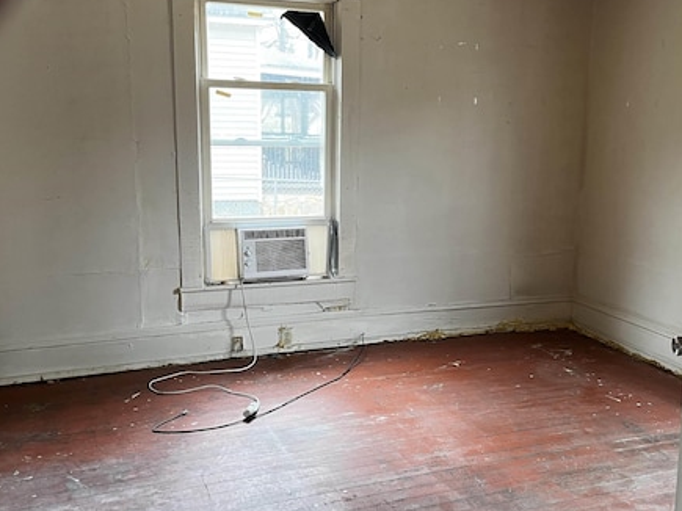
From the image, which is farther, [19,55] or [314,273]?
[314,273]

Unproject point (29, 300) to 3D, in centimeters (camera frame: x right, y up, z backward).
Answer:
(-172, -25, -433)

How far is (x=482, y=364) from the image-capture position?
4694 mm

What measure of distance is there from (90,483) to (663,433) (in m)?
2.66

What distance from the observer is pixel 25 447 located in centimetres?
351

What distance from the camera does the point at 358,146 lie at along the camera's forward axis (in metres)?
4.82

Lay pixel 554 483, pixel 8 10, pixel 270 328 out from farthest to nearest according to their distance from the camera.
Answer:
pixel 270 328 > pixel 8 10 > pixel 554 483

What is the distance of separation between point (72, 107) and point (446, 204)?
2375mm

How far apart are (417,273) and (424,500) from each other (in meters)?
2.34

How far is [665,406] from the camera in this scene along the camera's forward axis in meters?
3.97

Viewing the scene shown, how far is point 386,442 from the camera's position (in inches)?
139

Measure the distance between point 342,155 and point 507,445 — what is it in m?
2.15

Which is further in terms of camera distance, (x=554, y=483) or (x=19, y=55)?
(x=19, y=55)

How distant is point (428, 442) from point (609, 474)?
0.83 meters

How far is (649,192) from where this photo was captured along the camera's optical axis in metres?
4.77

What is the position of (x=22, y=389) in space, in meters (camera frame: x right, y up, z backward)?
(-1.73, -0.73, -4.25)

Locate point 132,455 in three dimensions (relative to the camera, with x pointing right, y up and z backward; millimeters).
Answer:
(-927, -894, -3437)

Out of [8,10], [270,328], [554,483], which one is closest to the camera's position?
[554,483]

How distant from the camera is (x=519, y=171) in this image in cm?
527

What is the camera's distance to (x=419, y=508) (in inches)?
115

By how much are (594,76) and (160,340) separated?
3435 mm

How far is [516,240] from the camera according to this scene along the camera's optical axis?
17.6 feet

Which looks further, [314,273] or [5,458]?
[314,273]
